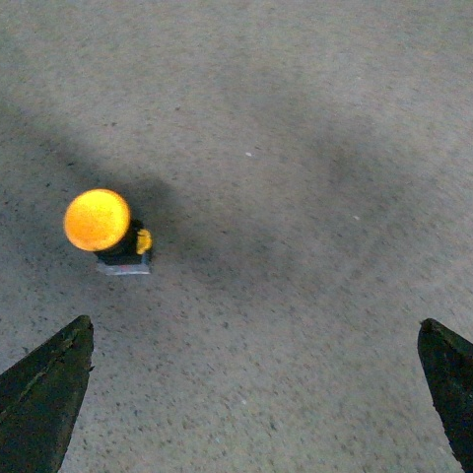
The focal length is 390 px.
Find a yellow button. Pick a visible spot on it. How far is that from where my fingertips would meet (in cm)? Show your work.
Where the fingertips would meet: pixel (254, 329), depth ≈ 10.0 cm
Yellow button: pixel (98, 216), depth ≈ 22.9 cm
Forward = object depth - fingertip depth = 22.9 - 10.0 = 12.9 cm
Right of the fingertips ≈ -8.1 cm
Down from the fingertips ≈ -3.7 cm
Straight-line distance = √(forward² + right² + down²) = √(12.9² + (-8.1)² + (-3.7)²) = 15.7 cm
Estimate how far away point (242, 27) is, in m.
0.378
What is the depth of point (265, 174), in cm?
31.4
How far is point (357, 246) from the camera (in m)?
0.287
